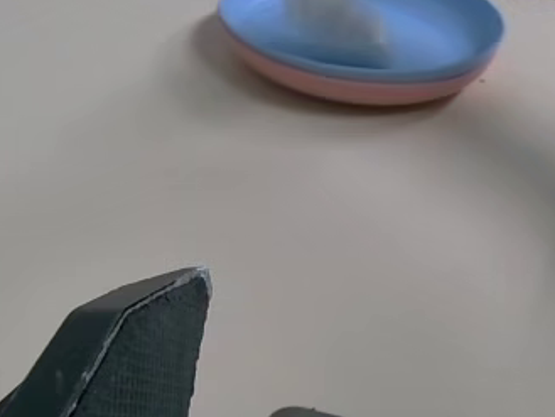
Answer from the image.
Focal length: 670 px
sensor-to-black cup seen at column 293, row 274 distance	black cup not found
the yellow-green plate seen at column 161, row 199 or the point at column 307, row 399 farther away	not in the image
range to the salmon pink plate seen at column 346, row 83	391 mm
light blue plate position in the image	column 429, row 21
larger camera distance the point at column 324, row 27 or the point at column 498, row 269	the point at column 324, row 27
depth of the point at column 491, row 335	267 mm
